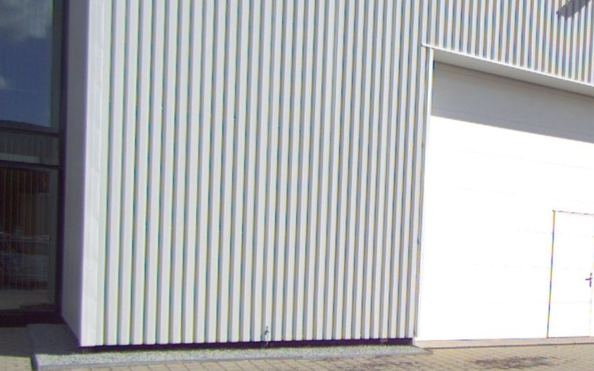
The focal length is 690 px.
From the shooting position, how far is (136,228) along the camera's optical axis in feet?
29.3

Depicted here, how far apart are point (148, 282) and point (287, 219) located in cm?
196

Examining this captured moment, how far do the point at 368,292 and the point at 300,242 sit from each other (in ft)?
4.18

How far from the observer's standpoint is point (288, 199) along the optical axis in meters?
9.66

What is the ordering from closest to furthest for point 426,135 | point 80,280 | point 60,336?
point 80,280, point 60,336, point 426,135

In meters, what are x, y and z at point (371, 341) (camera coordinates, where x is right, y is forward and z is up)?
(1.08, 10.01, -2.20)

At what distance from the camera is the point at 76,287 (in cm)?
873

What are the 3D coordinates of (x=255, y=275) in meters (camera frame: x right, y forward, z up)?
(-0.54, 9.41, -1.15)

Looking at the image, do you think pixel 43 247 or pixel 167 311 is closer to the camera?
pixel 167 311

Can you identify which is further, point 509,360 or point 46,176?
point 46,176

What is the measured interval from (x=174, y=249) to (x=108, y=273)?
0.82m

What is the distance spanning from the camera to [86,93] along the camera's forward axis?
8853mm

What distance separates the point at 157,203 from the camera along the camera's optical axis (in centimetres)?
908

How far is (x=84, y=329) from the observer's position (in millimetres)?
8671

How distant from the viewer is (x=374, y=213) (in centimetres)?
1011

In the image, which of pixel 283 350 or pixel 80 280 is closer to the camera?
pixel 80 280

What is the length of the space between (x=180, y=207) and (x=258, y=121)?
1507 millimetres

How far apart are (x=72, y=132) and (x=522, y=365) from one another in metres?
6.74

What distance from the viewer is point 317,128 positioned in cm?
988

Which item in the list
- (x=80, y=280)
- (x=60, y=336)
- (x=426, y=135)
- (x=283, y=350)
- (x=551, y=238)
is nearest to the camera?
(x=80, y=280)

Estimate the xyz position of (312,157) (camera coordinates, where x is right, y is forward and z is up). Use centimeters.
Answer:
(23, 983, 36)

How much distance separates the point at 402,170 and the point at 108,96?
4025 millimetres

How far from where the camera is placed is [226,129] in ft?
30.9
